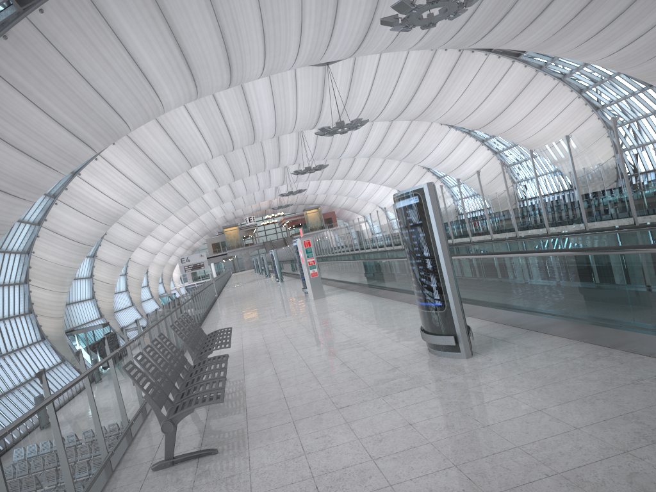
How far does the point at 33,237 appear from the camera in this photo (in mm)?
40340

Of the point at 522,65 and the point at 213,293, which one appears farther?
the point at 522,65

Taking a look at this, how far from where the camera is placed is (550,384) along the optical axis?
4541 millimetres

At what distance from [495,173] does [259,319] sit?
7209 mm

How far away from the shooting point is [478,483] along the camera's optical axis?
315 cm

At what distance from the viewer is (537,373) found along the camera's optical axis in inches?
193

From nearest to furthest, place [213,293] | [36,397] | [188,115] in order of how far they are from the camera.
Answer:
1. [36,397]
2. [213,293]
3. [188,115]

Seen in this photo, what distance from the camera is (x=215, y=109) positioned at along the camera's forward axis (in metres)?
41.6

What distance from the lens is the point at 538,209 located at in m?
8.87

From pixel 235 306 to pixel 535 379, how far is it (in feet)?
56.8

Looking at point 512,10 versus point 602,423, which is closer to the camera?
point 602,423

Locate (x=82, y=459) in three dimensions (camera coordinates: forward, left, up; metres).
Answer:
(4.51, 1.95, -1.69)

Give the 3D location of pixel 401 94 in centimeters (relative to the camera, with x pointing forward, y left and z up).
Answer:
(4638, -599, 1237)

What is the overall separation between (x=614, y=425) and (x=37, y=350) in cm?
4437

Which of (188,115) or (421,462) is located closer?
(421,462)

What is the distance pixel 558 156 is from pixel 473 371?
408cm

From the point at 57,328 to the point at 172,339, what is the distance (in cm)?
3902

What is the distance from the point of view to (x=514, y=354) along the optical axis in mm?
5665

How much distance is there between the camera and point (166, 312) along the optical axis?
36.2 feet

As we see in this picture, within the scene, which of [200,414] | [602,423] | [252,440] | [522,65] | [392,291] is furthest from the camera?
[522,65]

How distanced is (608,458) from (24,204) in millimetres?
30625

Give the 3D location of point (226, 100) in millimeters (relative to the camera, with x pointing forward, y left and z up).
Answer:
(41160, 7357, 10559)

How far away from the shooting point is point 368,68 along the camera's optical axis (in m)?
42.9
